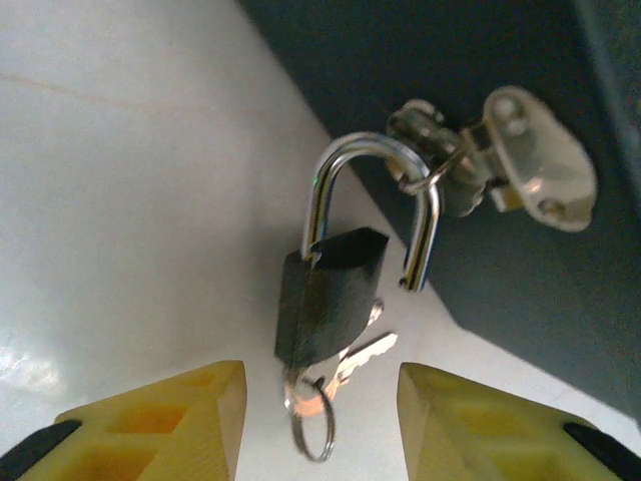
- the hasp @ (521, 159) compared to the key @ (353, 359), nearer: hasp
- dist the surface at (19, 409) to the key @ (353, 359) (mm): 87
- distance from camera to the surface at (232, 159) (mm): 99
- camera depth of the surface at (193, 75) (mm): 91
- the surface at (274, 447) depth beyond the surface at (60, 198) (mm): 34
